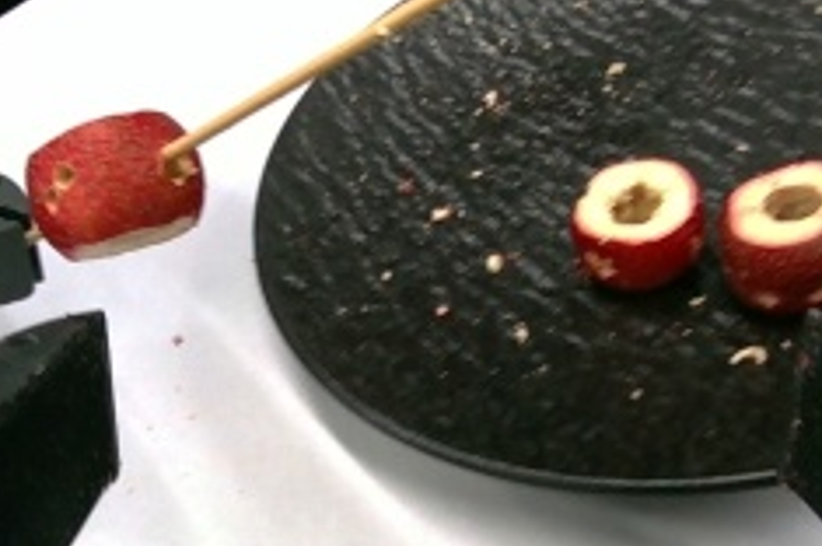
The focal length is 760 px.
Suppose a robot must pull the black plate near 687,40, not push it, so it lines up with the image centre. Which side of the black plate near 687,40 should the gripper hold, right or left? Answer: left
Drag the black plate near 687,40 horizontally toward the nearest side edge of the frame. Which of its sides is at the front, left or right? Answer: right
